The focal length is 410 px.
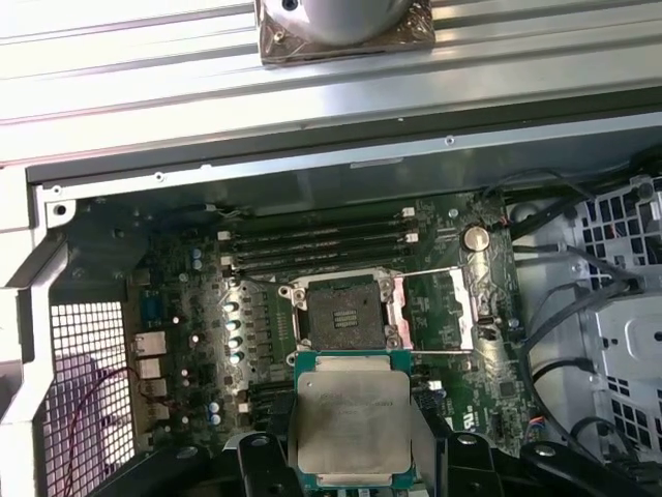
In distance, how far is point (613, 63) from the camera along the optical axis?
0.357m

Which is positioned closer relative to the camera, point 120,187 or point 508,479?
point 508,479

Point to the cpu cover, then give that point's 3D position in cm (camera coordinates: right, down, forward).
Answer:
(468, 308), at (11.3, 4.4, 33.2)

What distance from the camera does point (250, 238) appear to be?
33.8 centimetres

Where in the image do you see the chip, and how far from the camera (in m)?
[350,414], 0.156 m

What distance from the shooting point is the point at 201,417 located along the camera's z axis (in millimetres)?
328

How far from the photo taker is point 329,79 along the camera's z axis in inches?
14.70

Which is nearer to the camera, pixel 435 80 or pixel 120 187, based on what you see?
pixel 120 187

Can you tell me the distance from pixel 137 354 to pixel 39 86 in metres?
0.262

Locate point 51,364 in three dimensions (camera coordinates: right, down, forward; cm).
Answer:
(-13.9, 5.6, 20.4)

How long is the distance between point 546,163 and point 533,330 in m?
0.143

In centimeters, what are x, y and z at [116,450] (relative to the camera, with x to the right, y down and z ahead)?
(-14.1, 13.1, 27.0)

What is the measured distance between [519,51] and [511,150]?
18.9 centimetres

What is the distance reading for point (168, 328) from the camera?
1.064 ft

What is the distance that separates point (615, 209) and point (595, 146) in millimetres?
72

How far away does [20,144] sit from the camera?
36.4 centimetres

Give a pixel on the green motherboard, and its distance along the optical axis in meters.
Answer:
(198, 310), 0.337 meters

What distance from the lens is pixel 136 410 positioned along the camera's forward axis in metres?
0.299

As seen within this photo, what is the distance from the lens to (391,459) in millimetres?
154

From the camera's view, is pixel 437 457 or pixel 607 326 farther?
pixel 607 326
